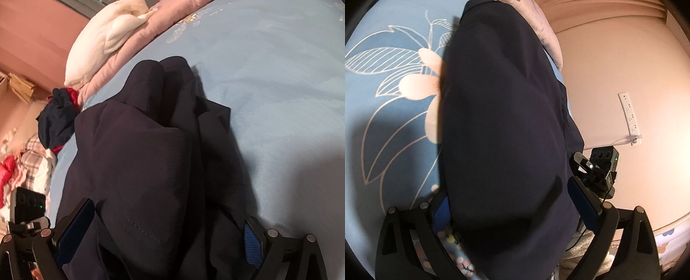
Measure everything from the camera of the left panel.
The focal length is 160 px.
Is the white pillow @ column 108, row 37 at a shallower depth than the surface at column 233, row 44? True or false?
false
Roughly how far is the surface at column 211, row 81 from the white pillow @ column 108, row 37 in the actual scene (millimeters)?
around 499 millimeters
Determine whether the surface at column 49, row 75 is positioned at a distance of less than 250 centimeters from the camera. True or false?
true
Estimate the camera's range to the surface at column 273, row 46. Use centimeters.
around 12.7 centimeters
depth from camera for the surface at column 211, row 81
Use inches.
around 6.7 inches
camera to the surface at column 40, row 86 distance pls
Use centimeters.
around 116.8 centimeters
